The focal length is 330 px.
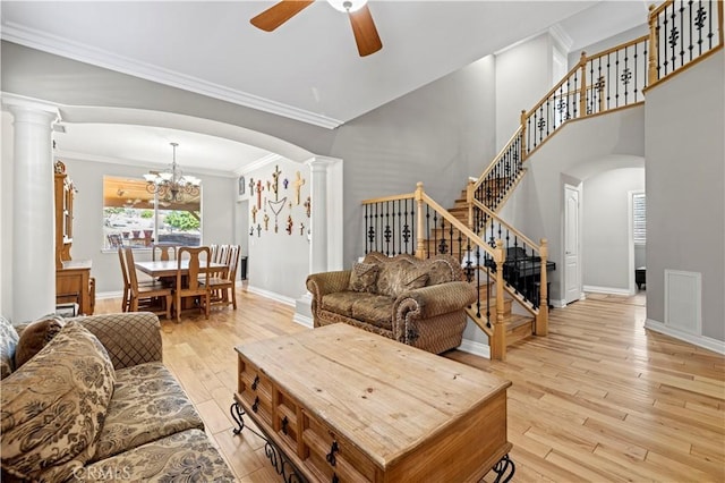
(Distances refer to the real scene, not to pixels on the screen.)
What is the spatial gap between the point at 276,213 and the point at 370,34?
14.3 ft

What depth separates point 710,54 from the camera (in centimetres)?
335

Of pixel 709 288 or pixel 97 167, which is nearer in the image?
pixel 709 288

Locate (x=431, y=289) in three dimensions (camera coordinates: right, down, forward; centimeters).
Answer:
(59, 41, 281)

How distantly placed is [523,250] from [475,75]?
12.3ft

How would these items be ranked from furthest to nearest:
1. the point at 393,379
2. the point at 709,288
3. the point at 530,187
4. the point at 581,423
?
the point at 530,187 → the point at 709,288 → the point at 581,423 → the point at 393,379

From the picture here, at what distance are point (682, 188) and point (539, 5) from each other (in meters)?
2.99

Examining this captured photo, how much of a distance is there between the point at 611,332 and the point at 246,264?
7.20m

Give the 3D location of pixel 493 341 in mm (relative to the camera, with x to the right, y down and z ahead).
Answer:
(1239, 949, 3113)

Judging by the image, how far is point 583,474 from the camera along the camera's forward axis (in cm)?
159

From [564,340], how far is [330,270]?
114 inches

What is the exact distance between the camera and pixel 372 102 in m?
3.70

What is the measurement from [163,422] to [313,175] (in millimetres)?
3529

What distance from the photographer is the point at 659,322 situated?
13.1 ft

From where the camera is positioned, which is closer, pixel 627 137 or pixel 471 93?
pixel 627 137

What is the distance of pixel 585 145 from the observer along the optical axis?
5242 mm

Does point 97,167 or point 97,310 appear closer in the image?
point 97,310

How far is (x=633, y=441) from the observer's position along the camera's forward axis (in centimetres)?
185

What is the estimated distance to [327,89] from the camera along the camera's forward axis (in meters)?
3.39

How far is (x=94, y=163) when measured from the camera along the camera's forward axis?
6.11 metres

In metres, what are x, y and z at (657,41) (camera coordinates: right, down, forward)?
(3.83, -2.59, 4.27)

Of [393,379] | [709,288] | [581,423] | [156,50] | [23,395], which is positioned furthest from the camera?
[709,288]

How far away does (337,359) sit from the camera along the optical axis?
5.70 feet
